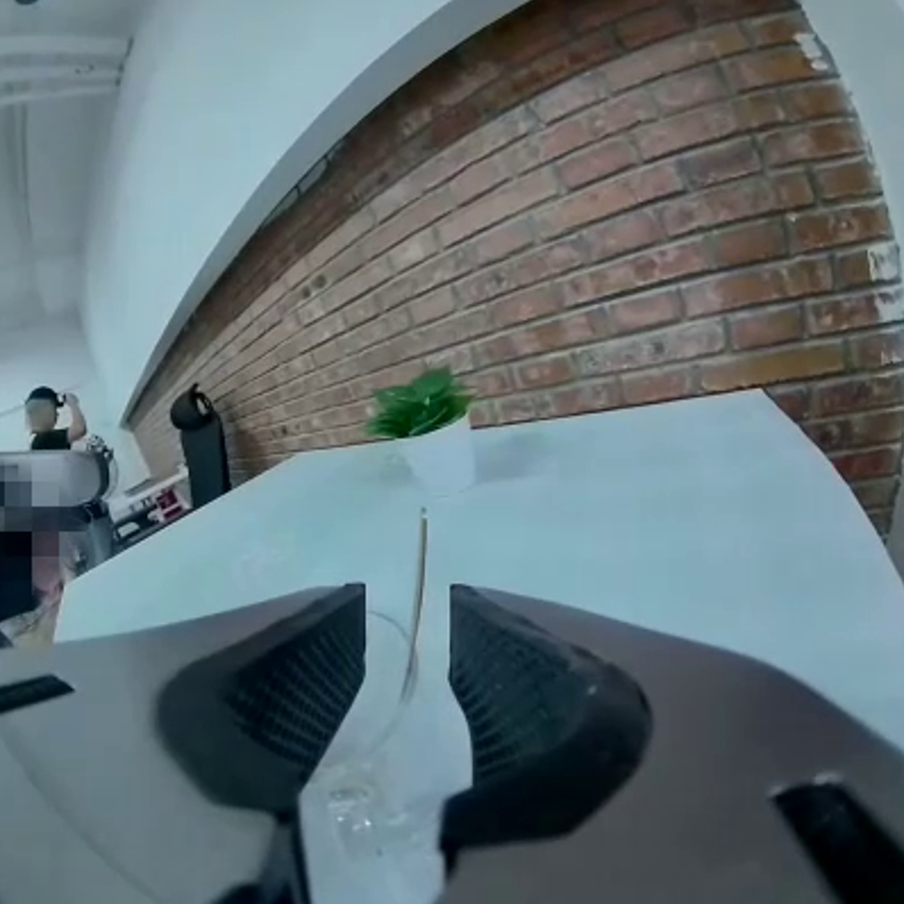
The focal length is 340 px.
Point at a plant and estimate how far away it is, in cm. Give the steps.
Position in the image: (430, 403)
Edges: (366, 427), (463, 387)
Size in pixels = sqrt((463 - 366)**2 + (427 - 387)**2) = 105 px
Physical size ~ 14.2 cm
Depth = focal length * physical size / size in pixels = 340 * 14.2 / 105 = 46.0 cm
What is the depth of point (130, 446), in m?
3.248
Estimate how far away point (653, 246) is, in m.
0.403
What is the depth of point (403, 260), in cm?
65.3
